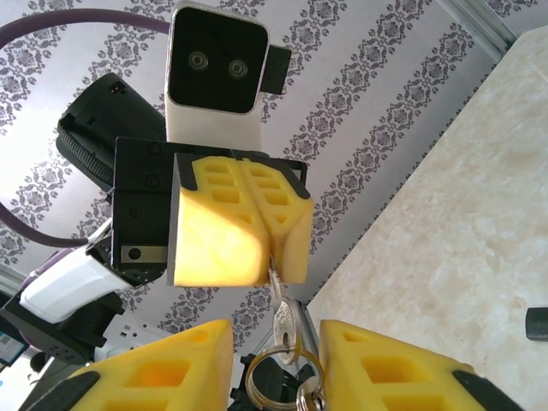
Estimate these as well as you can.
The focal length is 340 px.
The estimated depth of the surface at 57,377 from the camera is twenty-one inches.
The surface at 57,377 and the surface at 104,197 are fourteen inches apart.
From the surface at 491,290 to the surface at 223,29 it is sixteen inches.
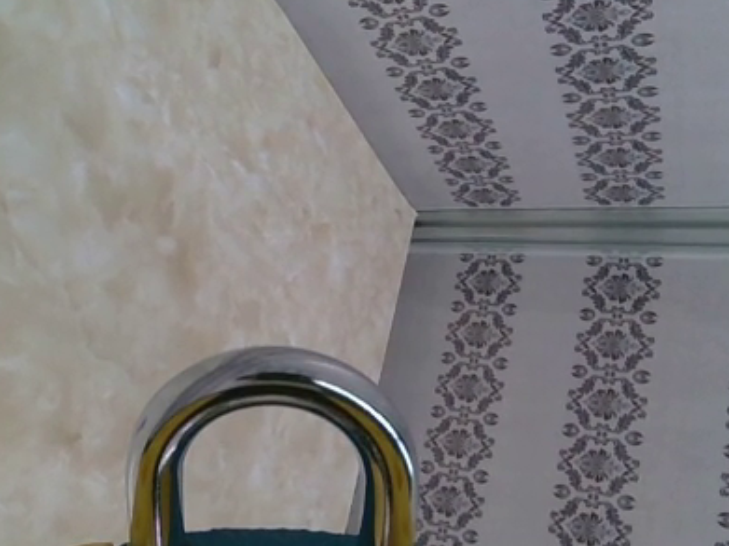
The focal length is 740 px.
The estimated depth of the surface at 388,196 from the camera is thirty inches.
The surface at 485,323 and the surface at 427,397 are four inches apart.
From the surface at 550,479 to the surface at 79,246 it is twenty inches.
